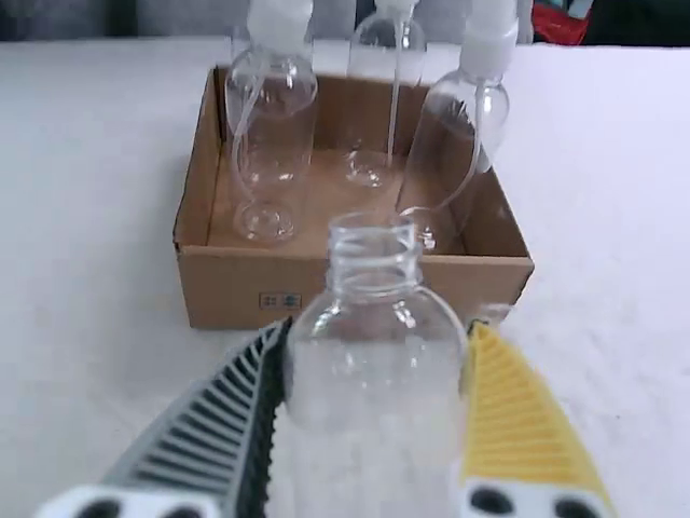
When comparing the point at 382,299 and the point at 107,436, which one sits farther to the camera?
the point at 107,436

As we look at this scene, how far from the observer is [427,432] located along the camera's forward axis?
0.385 feet

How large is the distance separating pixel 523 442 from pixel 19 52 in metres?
0.621

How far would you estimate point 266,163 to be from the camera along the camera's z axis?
0.950 feet

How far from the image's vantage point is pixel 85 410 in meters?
0.260

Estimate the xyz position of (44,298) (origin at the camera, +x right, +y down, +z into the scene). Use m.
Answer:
(-0.192, 0.027, 0.312)

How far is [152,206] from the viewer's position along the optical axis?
378 millimetres

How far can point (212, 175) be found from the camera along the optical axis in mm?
362

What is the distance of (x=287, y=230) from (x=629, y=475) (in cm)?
24.5

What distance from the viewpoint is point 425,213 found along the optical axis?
32.2 cm

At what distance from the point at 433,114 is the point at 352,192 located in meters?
0.140

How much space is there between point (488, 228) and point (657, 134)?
0.285 meters

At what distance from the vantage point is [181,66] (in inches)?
20.39

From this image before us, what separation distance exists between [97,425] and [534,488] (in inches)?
9.57

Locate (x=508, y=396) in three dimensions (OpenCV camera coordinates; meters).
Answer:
(0.034, 0.029, 0.101)

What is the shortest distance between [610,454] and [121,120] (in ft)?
1.514

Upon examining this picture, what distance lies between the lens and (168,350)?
11.39 inches

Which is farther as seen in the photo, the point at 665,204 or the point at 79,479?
the point at 665,204

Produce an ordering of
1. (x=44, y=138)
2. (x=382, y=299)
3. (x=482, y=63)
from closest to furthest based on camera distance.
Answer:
(x=382, y=299) → (x=482, y=63) → (x=44, y=138)

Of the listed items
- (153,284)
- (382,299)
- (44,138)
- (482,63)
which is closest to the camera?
(382,299)

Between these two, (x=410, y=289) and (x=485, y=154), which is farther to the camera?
(x=485, y=154)

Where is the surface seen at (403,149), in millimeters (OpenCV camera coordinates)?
(47, -87, 396)

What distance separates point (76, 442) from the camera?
0.247m
